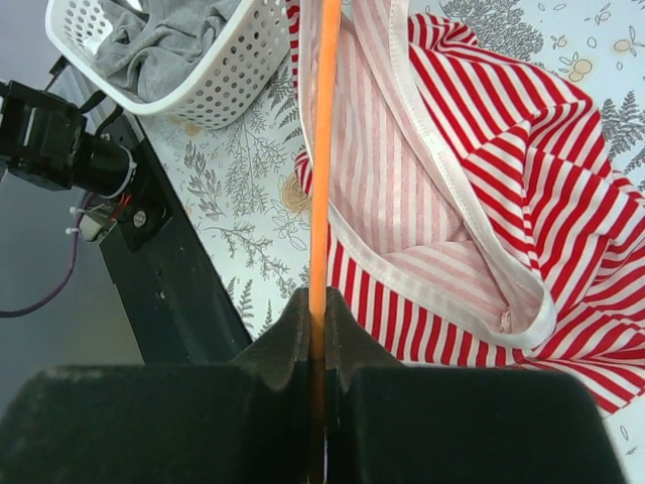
Question: Roughly how far is the spot at (6, 277) from the spot at (432, 298) in the actual scene? (in cm) Leave out the unit.
Answer: 63.4

Question: Roughly how far is the spot at (32, 153) from the spot at (317, 278) in the actual scene? (in cm) Leave out the unit.
Answer: 36.5

Question: Roughly how far is the spot at (489, 22) from the spot at (390, 112) in the actual scene? (in cm) Leave out the unit.
Answer: 13.1

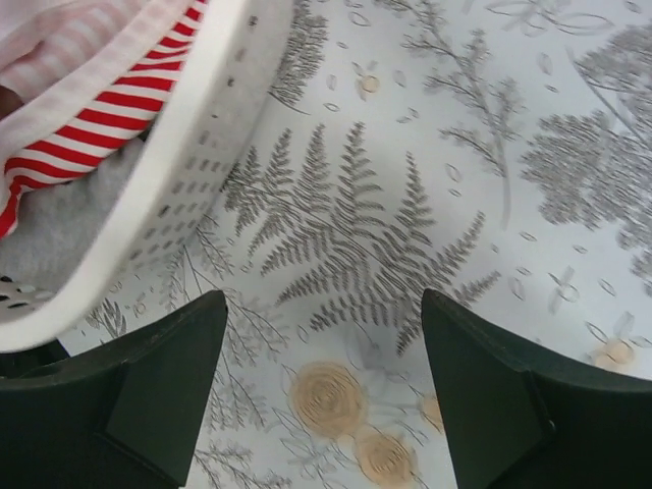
Question: Roughly how far is the spot at (168, 171) from the spot at (508, 321) in the actual scene? (in cm) Leave out the unit.
Answer: 15.5

Question: Roughly how far is the spot at (336, 186) from the spot at (89, 408) in the actual scene? (in cm) Leave out the unit.
Answer: 15.2

Question: Roughly how far is the spot at (435, 358) from the spot at (84, 175) in the actual scene? (in cm) Leave out the unit.
Answer: 15.9

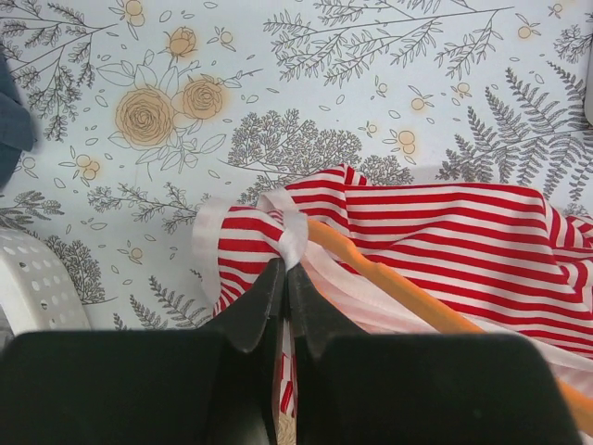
Question: Roughly how far is the spot at (397, 196) from the spot at (348, 161) in the actual scene? (in cm) Leave out the unit.
Answer: 4.3

Question: Roughly how far is the spot at (388, 139) from the spot at (375, 208) in the actual scene? (in cm) Leave out the unit.
Answer: 5.5

Question: Roughly how far is the spot at (128, 57) from the spot at (296, 52) in the actual scene? (in cm) Leave out the unit.
Answer: 11.3

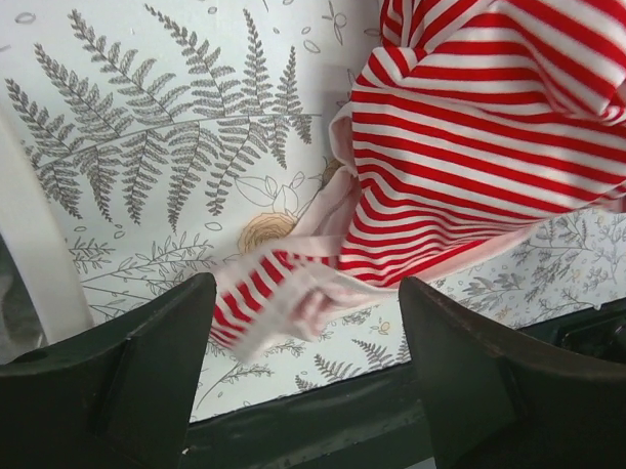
Question: Roughly how far is the spot at (404, 371) from the spot at (390, 43) in the actual scene? (in cm) Leave out the unit.
Answer: 24.1

Question: Roughly how far is the spot at (68, 256) from the spot at (473, 238) in the actual scene? (in cm) Leave out the unit.
Answer: 18.3

Question: Roughly how far is the spot at (280, 210) from the spot at (360, 326) in the actual scene? (in cm) Leave out the unit.
Answer: 11.0

